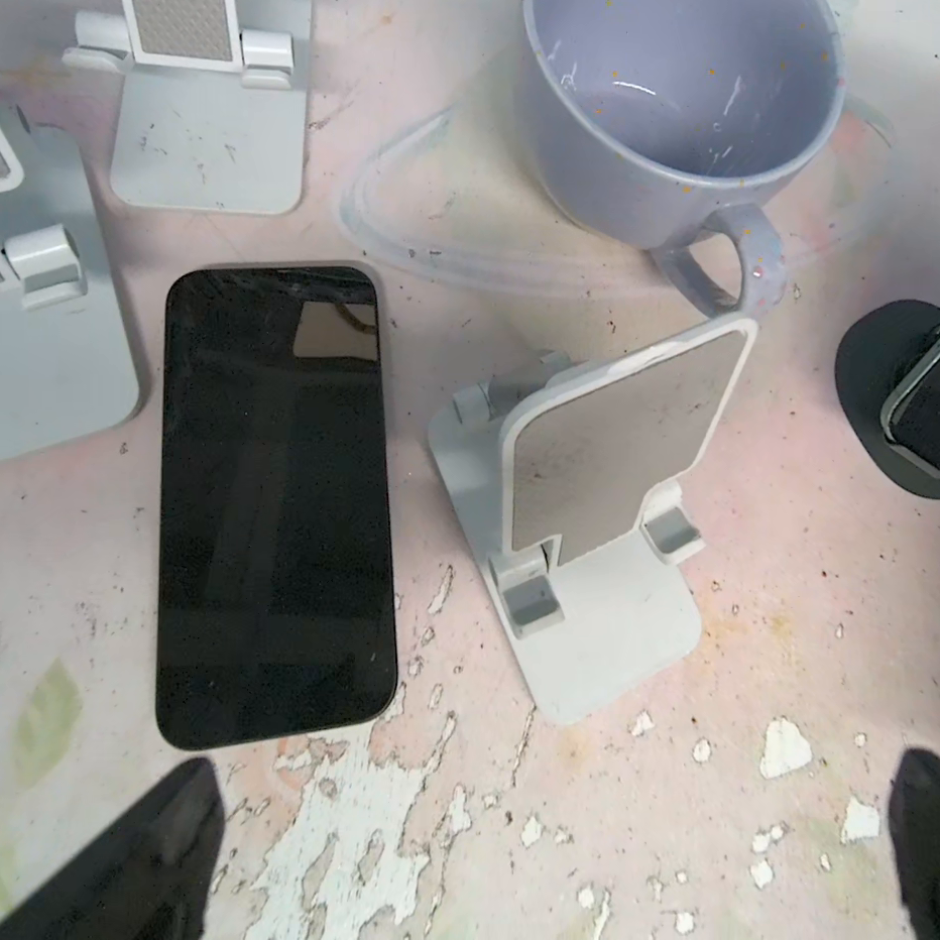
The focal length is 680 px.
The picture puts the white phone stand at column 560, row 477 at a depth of 16.4 cm.
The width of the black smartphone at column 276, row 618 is 7.3 cm.
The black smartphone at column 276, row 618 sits 21.9 cm from the camera.
